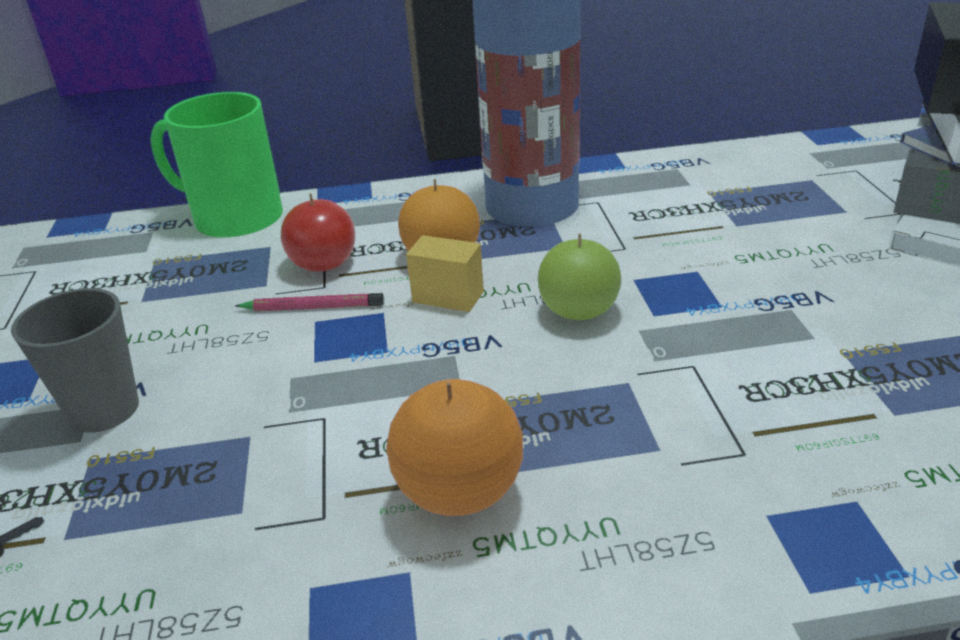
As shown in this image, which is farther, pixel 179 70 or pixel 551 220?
pixel 179 70

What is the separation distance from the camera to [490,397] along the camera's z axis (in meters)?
0.477

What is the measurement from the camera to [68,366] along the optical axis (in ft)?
1.751

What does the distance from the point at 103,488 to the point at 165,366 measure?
0.123 m

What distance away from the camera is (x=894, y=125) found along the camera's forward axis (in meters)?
0.907

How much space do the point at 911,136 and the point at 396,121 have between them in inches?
93.76

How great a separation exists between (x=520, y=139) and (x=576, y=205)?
97mm

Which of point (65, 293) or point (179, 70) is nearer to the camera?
point (65, 293)

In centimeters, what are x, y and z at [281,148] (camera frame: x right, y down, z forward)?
(-65.1, -56.2, 280.9)

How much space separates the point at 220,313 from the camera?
68.5cm

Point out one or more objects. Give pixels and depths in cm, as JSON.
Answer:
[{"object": "block", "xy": [445, 273], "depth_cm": 65.3}, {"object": "cup", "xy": [82, 362], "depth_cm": 53.6}]

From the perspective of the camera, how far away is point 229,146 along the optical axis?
29.25 inches

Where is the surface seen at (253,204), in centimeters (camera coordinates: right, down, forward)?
(-20.6, -10.5, 78.0)

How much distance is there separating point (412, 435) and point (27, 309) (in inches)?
11.19

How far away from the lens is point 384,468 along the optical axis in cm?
53.0

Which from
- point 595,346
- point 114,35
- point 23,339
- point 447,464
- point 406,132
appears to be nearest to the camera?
point 447,464

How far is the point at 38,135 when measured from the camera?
9.952 ft

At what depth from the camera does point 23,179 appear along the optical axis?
8.942 feet
